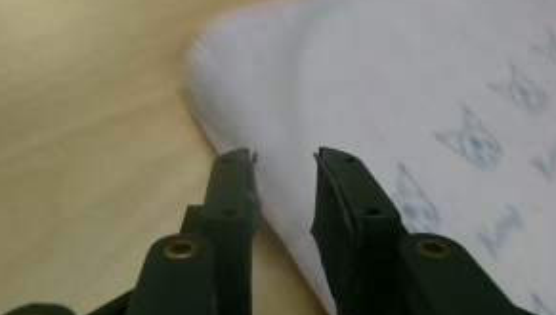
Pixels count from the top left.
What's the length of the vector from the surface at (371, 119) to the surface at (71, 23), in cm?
Approximately 12.7 cm.

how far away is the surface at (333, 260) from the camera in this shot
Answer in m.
I'd estimate 0.088 m.

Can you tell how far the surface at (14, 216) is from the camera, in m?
I'd say 0.114 m.

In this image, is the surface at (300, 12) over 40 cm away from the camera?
Nope

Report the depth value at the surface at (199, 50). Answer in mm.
Maybe 161 mm.

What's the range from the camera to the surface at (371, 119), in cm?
Around 17.5 cm.

